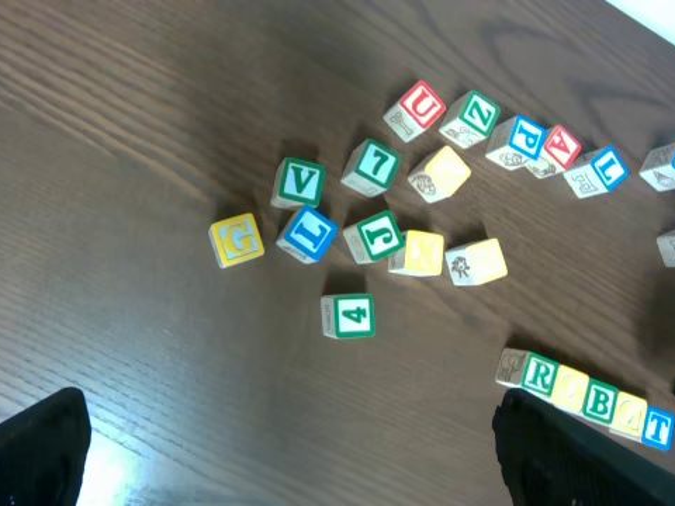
Operator: Is the yellow cube @ [440, 174] in the direction the gripper goes when it moves right in the camera image?
Robot: yes
Operator: To put a marker next to the blue-lettered cube @ [305, 239] on the side farthest from the yellow cube @ [440, 174], should it go on the right or left of the blue-lettered cube @ [305, 239] in the photo?
Robot: left
Operator: After a pan to centre the block @ [234, 232] that stops halfway, on which side of centre does the block @ [234, 232] remain, left or right?
Robot: left
